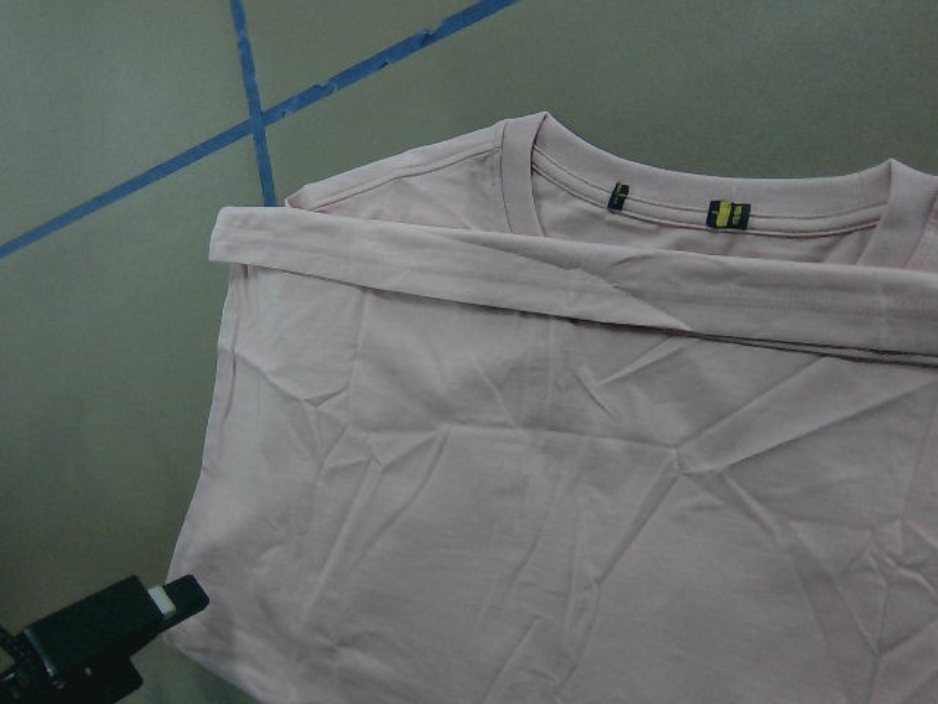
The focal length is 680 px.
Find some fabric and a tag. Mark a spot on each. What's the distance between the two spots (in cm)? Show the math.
Fabric: at (548, 446), depth ~ 33.4 cm
Tag: at (724, 216), depth ~ 30.3 cm
Gap across the image ~ 13.1 cm
Depth gap = 33.4 - 30.3 = 3.1 cm
Straight-line distance = sqrt(gap across the image**2 + depth gap**2) = sqrt(13.1**2 + 3.1**2) = 13.5 cm
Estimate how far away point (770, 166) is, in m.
0.29
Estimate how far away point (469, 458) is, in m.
0.35
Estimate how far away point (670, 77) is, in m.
0.32
